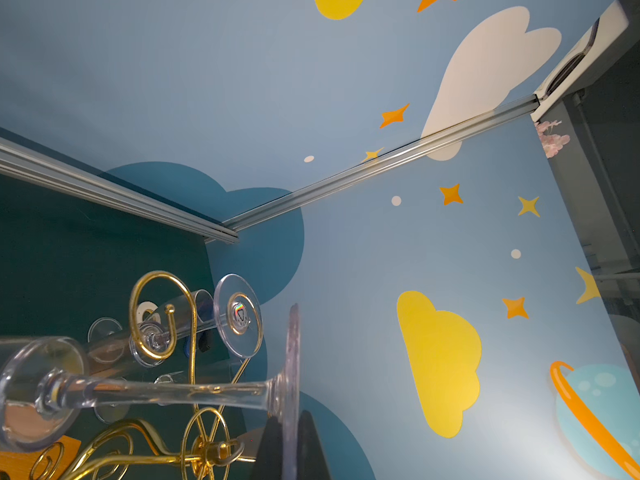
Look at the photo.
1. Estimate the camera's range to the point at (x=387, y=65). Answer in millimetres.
483 mm
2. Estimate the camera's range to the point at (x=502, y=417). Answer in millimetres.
696 mm
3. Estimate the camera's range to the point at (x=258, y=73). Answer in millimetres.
400 mm
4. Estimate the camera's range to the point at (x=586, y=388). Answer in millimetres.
681 mm
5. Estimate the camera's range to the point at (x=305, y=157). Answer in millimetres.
672 mm
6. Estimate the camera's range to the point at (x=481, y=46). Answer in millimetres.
525 mm
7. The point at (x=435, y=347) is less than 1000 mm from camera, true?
yes
